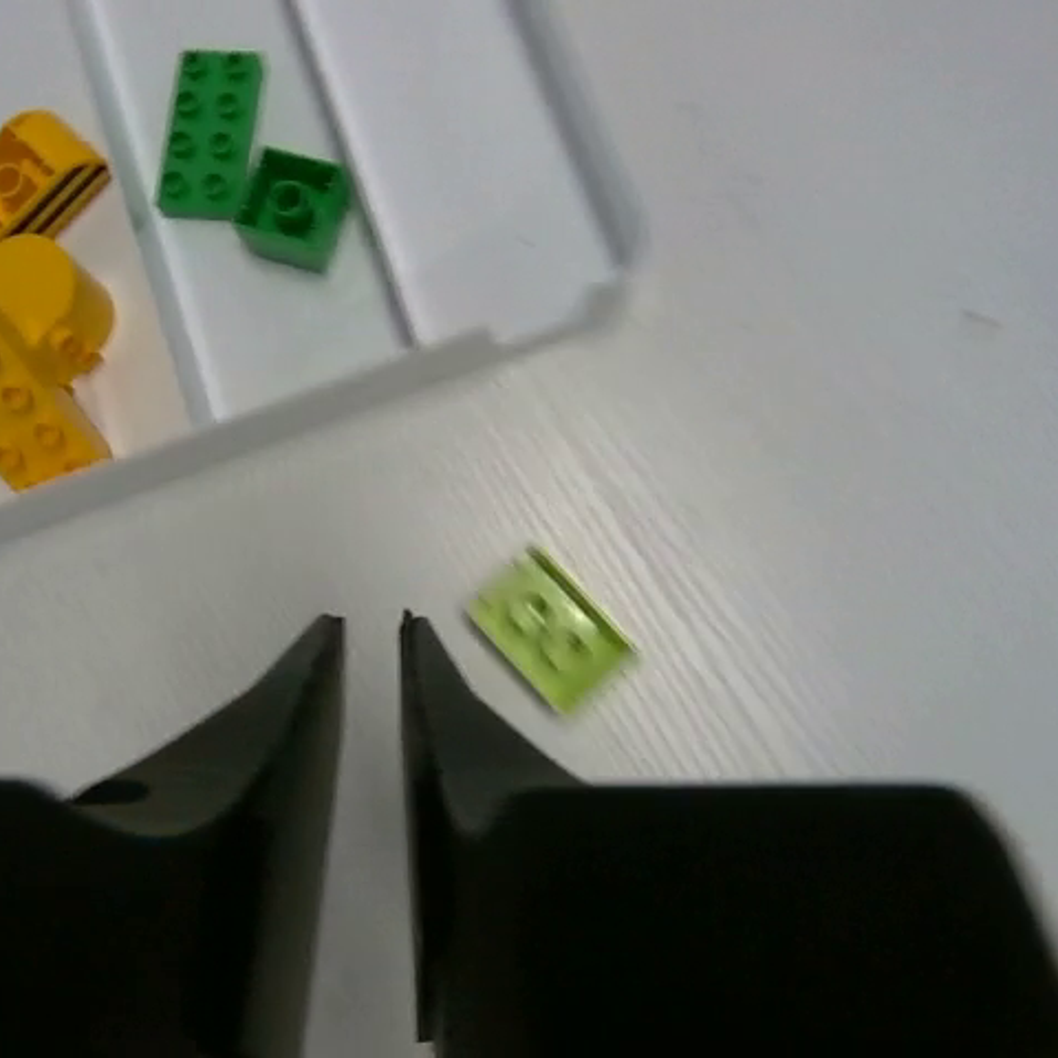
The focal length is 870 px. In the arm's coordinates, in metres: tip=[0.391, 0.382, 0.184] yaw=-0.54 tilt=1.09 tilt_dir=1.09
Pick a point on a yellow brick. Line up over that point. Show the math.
Yellow brick: at (27, 428)
Spot straight below the gripper: (438, 679)
Error right in the picture ≈ -0.136 m
Error up in the picture ≈ 0.081 m
Picture right, in the arm's axes = (cos(yaw), sin(yaw)) = (cos(-0.54), sin(-0.54)) = (0.858, -0.514)
Picture up, in the arm's axes = (-sin(yaw), cos(yaw)) = (0.514, 0.858)
Move = error right · picture right + error up · picture up = -0.136 · (0.858, -0.514) + 0.081 · (0.514, 0.858) = (-0.075, 0.139) m
Target = tip + move = (0.391, 0.382) + (-0.075, 0.139) = (0.316, 0.521) m
Distance to move = √((-0.075)² + 0.139²) = 0.158 m
Lined up before moving (within 0.02 m)? 0.158 ≥ 0.02, so no
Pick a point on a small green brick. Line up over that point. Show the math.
Small green brick: at (214, 109)
Spot straight below the gripper: (438, 679)
Error right in the picture ≈ -0.081 m
Error up in the picture ≈ 0.208 m
Picture right, in the arm's axes = (cos(yaw), sin(yaw)) = (cos(-0.54), sin(-0.54)) = (0.858, -0.514)
Picture up, in the arm's axes = (-sin(yaw), cos(yaw)) = (0.514, 0.858)
Move = error right · picture right + error up · picture up = -0.081 · (0.858, -0.514) + 0.208 · (0.514, 0.858) = (0.037, 0.220) m
Target = tip + move = (0.391, 0.382) + (0.037, 0.220) = (0.428, 0.602) m
Distance to move = √(0.037² + 0.220²) = 0.223 m
Lined up before moving (within 0.02 m)? 0.223 ≥ 0.02, so no
